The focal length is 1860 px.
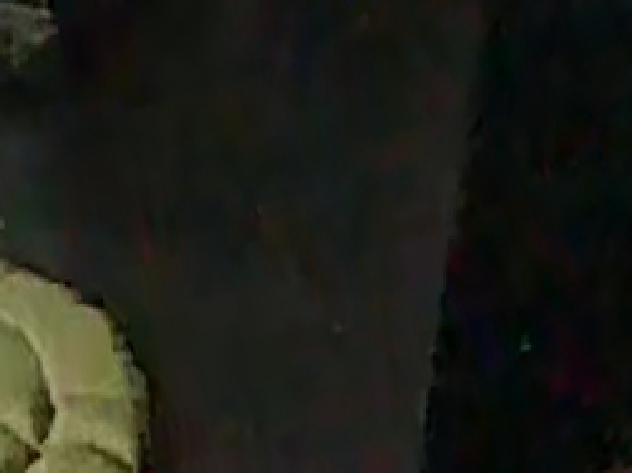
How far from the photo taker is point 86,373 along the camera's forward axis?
2.623ft

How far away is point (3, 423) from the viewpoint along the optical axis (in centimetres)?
76.4

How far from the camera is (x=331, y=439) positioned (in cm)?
77.1

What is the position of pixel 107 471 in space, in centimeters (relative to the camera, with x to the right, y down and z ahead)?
(-8.5, 9.6, 75.5)

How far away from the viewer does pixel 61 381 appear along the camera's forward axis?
793 mm

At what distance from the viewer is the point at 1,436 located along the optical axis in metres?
0.759

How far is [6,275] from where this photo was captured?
2.753ft

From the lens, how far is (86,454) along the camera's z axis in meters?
0.760

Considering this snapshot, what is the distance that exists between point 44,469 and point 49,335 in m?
0.083

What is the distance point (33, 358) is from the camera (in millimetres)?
797

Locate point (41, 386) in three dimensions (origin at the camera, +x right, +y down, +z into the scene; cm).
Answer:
(-11.6, 6.3, 78.3)

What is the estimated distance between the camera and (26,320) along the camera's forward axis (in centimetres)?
81.8

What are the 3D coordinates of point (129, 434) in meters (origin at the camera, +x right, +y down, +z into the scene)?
(-0.078, 0.083, 0.775)
